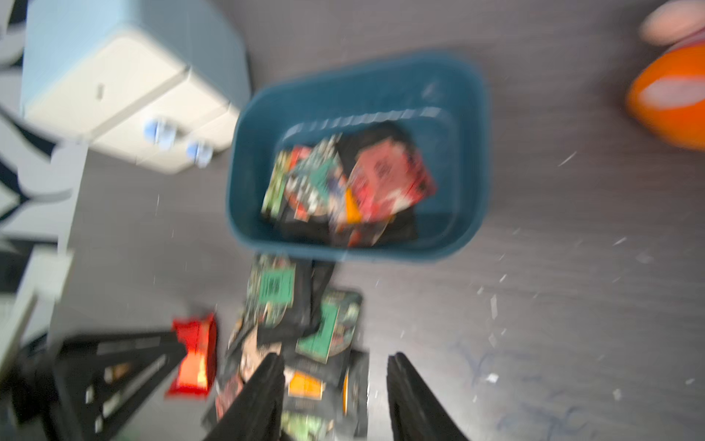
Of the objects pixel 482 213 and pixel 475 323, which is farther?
pixel 475 323

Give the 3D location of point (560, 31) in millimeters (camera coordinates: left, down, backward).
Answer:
(-192, -162, -237)

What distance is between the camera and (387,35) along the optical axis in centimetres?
29.6

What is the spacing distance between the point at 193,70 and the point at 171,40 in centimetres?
2.6

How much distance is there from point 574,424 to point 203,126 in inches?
18.15

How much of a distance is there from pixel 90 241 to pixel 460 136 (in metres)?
0.640

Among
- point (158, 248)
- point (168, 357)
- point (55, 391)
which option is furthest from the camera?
point (158, 248)

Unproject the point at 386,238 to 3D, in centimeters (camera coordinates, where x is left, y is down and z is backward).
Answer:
(-3.4, 1.7, -25.3)

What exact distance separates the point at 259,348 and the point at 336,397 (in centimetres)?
9.2

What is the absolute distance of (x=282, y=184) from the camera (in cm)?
28.1

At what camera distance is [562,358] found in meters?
0.204

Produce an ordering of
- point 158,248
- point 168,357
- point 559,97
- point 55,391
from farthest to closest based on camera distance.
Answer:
point 158,248 → point 559,97 → point 168,357 → point 55,391

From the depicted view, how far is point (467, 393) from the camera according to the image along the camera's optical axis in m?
0.221

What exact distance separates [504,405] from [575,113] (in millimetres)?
241

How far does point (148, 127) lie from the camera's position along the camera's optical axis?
288mm

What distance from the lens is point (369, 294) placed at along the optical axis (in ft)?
0.863

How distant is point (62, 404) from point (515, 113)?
40.8cm

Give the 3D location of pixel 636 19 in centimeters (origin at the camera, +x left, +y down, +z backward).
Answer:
(-23.9, -15.8, -22.0)

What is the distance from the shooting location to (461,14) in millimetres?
270

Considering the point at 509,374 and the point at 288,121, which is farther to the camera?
the point at 288,121

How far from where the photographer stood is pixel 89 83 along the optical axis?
0.750 ft

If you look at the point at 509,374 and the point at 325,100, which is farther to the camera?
the point at 325,100

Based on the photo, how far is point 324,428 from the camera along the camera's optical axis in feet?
0.827
